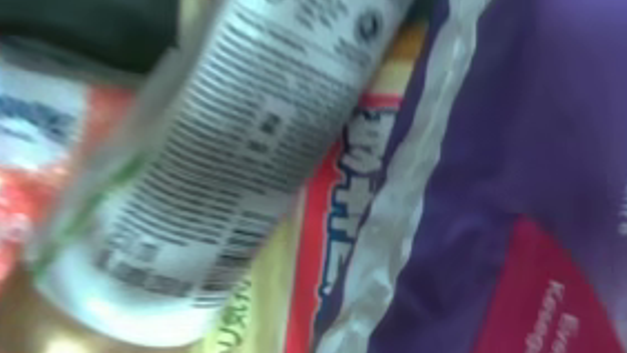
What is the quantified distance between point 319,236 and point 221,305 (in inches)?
1.11

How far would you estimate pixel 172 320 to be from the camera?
16.7 centimetres

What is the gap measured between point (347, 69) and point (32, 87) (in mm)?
83

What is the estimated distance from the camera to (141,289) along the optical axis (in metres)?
0.161

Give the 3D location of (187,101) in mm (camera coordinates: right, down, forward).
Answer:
(-25, -15, 148)

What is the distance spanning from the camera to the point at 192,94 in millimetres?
148

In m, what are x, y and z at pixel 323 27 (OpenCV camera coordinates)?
(0.002, -0.031, 0.150)

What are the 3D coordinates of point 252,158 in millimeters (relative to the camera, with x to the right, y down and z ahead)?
(-13, -4, 158)

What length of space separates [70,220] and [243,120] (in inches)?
1.75

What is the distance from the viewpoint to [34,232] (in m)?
0.172

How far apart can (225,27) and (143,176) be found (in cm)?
3.5

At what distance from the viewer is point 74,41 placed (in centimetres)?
20.7

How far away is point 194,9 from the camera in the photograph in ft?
0.619

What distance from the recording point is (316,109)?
0.158 metres

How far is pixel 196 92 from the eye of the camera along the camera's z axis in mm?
148

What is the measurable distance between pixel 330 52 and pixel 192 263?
0.054 meters

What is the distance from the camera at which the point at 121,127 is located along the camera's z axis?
17.9cm
